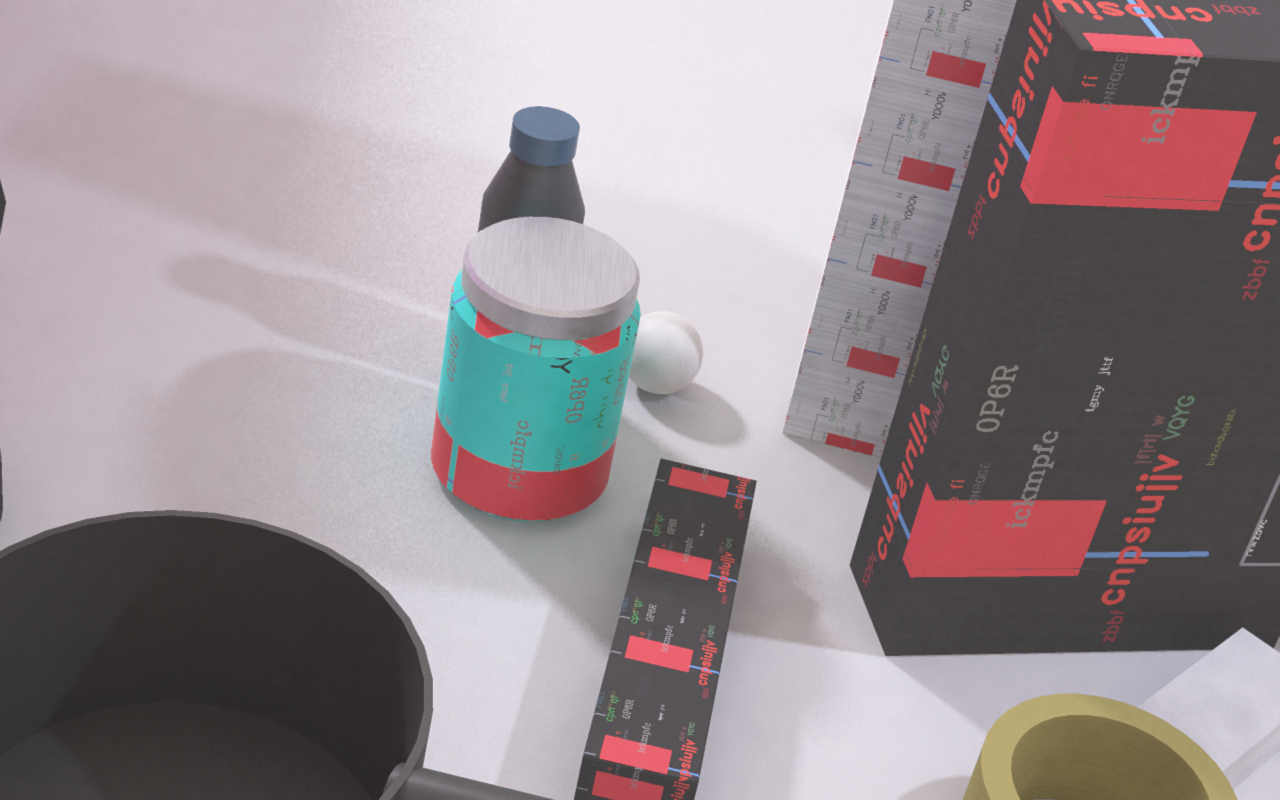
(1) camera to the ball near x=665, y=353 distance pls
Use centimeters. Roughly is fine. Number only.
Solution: 97
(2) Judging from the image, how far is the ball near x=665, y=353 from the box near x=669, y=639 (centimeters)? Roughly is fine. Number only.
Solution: 20
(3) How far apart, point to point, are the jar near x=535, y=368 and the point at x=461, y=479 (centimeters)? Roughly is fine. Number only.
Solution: 8
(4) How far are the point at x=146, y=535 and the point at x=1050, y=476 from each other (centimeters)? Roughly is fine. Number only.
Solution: 35
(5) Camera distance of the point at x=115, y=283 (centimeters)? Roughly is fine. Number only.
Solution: 99
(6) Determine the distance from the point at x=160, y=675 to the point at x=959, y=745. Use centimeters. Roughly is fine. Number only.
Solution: 32
